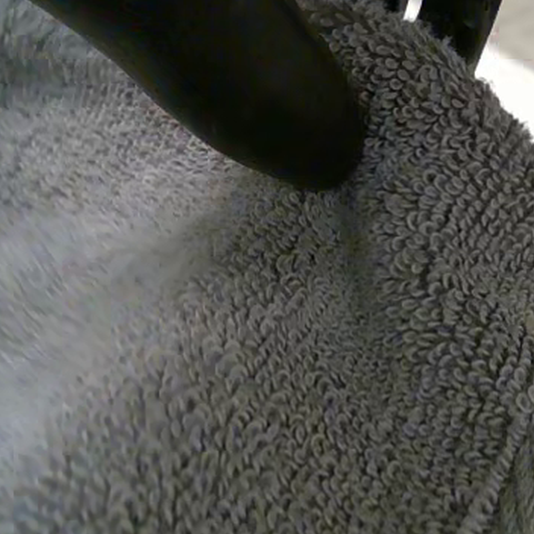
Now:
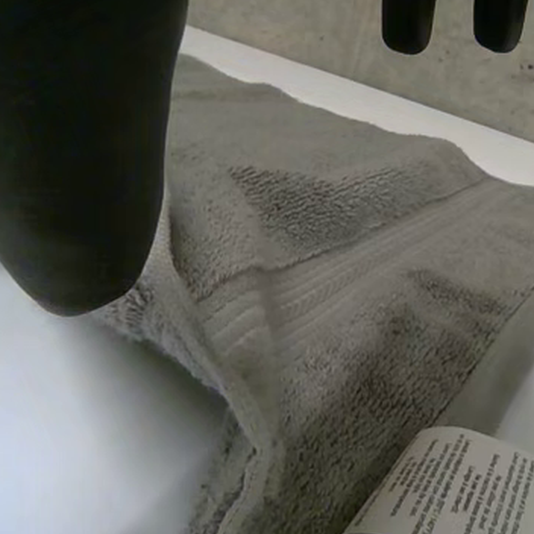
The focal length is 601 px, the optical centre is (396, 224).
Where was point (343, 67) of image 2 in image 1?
out of view
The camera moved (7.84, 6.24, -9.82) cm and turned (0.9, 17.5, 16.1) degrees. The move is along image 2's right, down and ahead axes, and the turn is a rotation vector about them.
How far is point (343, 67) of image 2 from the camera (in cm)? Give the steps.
Same point in image 1: out of view, so can't triangulate
Depth ≈ 74.2 cm
